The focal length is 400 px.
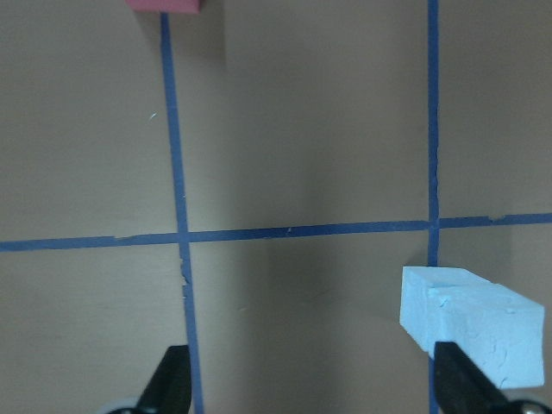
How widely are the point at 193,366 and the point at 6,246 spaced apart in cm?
20.9

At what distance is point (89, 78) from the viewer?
35.9cm

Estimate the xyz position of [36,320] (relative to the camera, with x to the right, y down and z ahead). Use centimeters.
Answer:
(-23.1, 10.7, 38.1)

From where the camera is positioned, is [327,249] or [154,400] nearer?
[154,400]

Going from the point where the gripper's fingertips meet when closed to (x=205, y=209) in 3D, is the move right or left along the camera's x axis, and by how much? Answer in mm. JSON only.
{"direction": "left", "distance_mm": 80}

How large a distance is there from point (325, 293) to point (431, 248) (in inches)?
4.39

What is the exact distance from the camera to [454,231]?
386 millimetres

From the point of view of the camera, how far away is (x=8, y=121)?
0.360 meters

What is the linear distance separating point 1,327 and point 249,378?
24.3 centimetres

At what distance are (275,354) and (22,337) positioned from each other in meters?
0.244

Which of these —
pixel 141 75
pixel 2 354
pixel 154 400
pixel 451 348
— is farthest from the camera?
pixel 2 354

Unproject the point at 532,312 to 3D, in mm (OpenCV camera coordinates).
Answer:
(174, 71, 272)

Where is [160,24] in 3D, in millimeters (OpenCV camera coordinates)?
(-104, -164, 355)

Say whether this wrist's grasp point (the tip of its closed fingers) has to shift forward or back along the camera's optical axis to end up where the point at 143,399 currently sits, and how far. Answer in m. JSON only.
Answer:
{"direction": "back", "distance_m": 0.048}

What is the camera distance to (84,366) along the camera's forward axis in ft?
1.272

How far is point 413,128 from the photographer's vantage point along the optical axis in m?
0.374

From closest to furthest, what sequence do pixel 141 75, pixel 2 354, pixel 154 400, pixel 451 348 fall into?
pixel 154 400 < pixel 451 348 < pixel 141 75 < pixel 2 354

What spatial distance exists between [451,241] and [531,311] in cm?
12.2

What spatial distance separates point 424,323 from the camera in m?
0.339

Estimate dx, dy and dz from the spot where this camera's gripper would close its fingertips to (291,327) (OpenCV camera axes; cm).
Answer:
(0.0, 5.8, 23.0)

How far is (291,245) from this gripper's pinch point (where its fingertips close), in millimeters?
222

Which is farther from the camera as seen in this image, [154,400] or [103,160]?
[103,160]

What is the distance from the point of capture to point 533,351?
27.6cm

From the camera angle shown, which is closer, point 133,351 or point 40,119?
point 40,119

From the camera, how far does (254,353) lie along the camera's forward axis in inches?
15.43

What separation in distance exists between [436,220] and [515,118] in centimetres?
12.0

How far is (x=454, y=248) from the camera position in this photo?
0.388 meters
